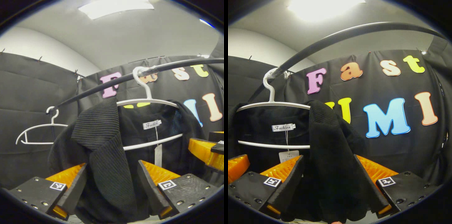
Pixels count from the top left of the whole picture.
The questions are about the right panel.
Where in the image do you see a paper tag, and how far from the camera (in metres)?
(286,155), 0.175 metres

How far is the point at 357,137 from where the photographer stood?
195mm

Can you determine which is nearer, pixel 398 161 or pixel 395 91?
pixel 398 161

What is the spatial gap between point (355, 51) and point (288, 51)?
6.022 feet

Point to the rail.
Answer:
(347, 32)

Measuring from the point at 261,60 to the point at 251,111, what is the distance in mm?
2400

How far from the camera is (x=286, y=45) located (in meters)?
1.823

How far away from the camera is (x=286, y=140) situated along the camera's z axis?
184 mm

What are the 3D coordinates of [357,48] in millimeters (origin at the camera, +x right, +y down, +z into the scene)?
(536, -1923, 2160)

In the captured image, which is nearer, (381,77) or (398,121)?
(398,121)

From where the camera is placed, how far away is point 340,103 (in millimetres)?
896

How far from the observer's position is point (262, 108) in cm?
18.3

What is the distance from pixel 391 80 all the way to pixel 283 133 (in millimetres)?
879

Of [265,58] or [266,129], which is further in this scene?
[265,58]

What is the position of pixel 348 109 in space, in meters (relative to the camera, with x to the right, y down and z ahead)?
(0.072, -0.020, 0.858)

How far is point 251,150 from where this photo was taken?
13.7cm

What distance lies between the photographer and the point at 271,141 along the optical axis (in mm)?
170

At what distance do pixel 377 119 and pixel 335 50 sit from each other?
2.479m

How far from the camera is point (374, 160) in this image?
0.667m
